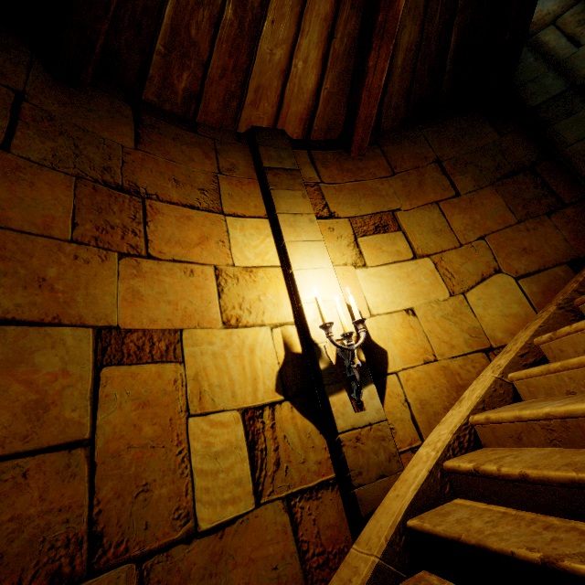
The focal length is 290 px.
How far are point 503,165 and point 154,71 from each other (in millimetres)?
4248

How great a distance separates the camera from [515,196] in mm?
3564

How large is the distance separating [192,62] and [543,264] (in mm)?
4354

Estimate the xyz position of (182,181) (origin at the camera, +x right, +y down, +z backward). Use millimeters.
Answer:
(-1132, -1141, -3006)

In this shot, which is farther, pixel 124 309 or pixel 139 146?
pixel 139 146

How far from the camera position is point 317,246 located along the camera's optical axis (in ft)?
10.3

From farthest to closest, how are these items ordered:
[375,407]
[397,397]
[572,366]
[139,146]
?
[139,146] > [397,397] > [375,407] > [572,366]

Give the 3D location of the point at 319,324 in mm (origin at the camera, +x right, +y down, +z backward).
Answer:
(248, 299, -2693)

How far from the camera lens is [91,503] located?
150 centimetres

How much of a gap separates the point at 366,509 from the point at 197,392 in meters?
1.46

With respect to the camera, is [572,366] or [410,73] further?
[410,73]

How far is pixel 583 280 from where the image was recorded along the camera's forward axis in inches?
107

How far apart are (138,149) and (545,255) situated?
4.44m

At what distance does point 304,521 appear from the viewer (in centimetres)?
204

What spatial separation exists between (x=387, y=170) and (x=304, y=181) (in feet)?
4.00

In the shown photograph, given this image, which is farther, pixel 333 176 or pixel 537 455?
pixel 333 176

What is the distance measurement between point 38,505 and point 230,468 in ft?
3.28

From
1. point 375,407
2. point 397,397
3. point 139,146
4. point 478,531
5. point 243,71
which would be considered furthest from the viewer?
point 243,71

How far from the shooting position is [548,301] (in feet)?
10.1

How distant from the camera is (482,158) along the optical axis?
387 cm

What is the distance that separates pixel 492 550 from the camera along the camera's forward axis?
1349 millimetres

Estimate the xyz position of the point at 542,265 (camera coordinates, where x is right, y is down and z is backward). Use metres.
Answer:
(2.76, -0.30, -3.22)

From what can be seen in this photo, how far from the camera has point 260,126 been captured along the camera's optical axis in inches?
152
